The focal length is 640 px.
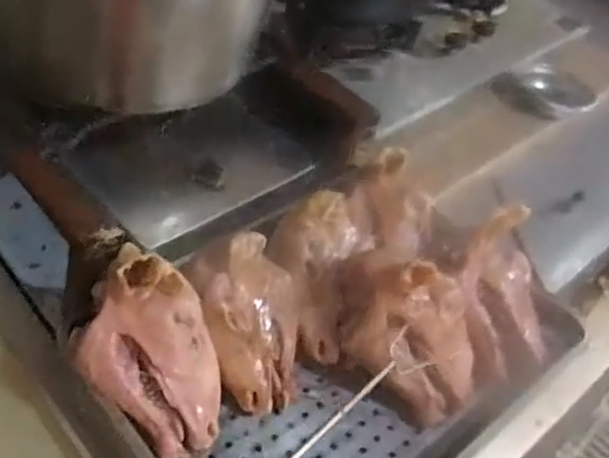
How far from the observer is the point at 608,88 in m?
1.37

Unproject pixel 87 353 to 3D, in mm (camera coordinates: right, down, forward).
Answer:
(-224, 129, 630)

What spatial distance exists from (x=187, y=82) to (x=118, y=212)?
0.19m

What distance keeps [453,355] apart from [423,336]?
2.17 inches

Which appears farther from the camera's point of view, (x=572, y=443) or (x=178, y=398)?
(x=572, y=443)

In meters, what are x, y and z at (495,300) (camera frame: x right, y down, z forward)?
(0.231, 0.090, 0.881)

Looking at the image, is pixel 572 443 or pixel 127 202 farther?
pixel 572 443

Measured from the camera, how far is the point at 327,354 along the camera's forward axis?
80.0cm

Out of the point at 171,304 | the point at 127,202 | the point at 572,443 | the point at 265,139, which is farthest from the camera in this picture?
the point at 572,443

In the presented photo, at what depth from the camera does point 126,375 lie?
25.52 inches

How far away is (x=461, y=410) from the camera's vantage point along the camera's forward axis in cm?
80.1

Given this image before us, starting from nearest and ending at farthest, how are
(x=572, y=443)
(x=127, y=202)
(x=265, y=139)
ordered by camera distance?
1. (x=127, y=202)
2. (x=265, y=139)
3. (x=572, y=443)

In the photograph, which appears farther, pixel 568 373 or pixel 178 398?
pixel 568 373

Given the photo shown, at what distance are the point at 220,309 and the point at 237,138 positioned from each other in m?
0.29

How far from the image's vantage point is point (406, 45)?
1136 millimetres

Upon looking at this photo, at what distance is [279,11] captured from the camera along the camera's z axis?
41.18 inches

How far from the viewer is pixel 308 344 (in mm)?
796

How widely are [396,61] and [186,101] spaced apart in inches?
17.60

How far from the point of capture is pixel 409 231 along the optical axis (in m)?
0.92

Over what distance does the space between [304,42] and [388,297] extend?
509 millimetres

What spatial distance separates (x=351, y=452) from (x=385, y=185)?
14.30 inches

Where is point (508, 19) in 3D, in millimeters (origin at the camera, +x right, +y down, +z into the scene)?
(415, -445, 1489)

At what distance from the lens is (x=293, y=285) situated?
0.79 meters
